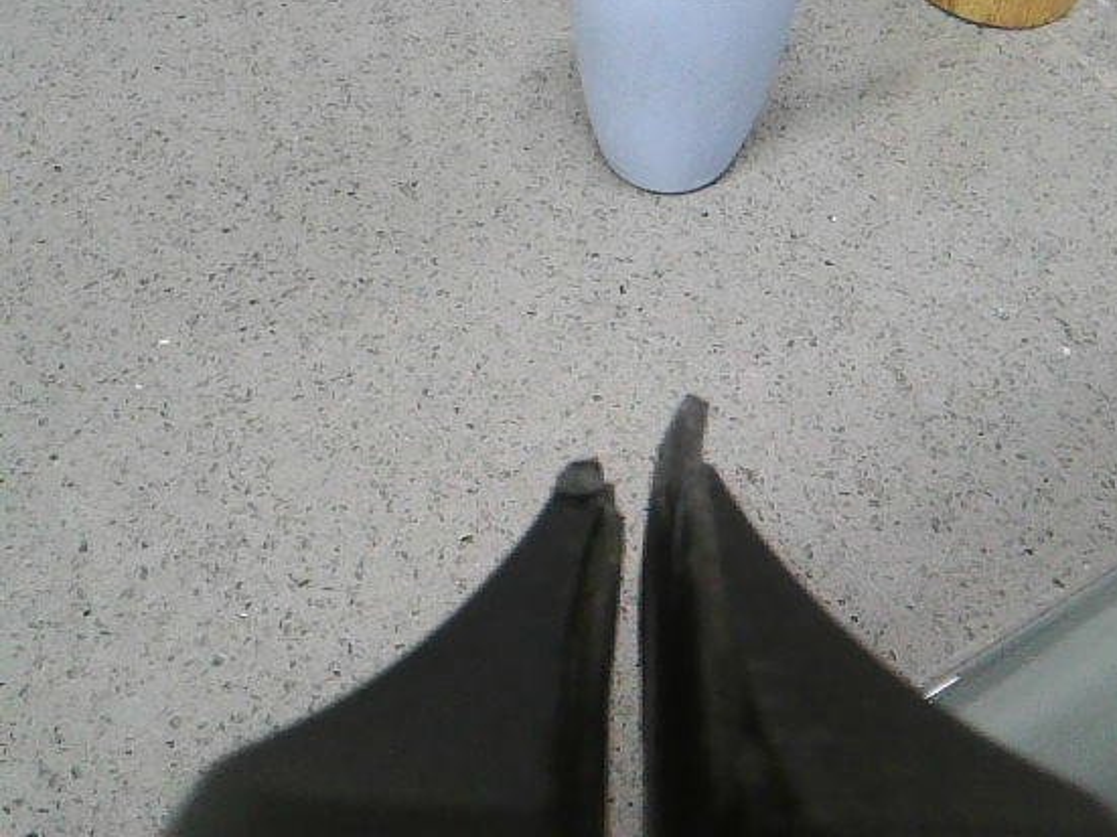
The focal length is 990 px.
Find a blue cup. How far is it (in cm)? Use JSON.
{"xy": [678, 37], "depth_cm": 29.9}
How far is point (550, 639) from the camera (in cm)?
7.8
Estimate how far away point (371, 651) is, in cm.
27.9
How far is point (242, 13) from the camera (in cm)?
42.3
